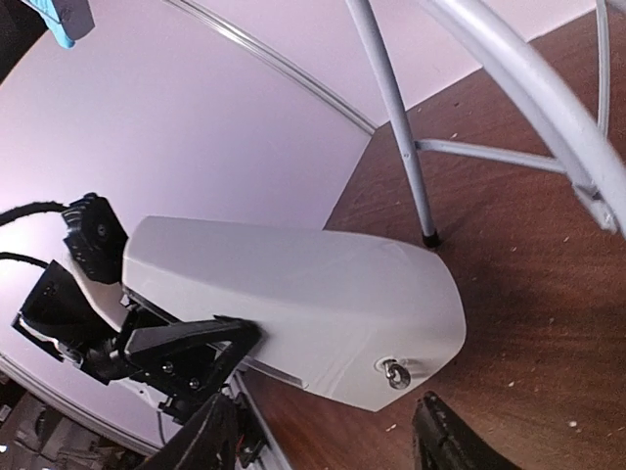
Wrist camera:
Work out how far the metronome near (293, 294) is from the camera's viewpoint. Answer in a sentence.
It's about 6.6 inches away.
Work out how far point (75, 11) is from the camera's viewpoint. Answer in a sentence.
It's about 7.9 inches away.
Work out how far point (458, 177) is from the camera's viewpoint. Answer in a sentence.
It's about 16.1 inches away.
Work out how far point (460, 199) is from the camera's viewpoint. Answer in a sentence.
It's about 15.1 inches away.
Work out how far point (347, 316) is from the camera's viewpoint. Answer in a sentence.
It's about 6.6 inches away.
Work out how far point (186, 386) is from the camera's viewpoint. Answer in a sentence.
It's about 7.1 inches away.
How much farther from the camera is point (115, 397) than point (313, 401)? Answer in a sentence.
The gap is 8.0 inches.
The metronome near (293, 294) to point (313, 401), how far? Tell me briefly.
~12.1 inches
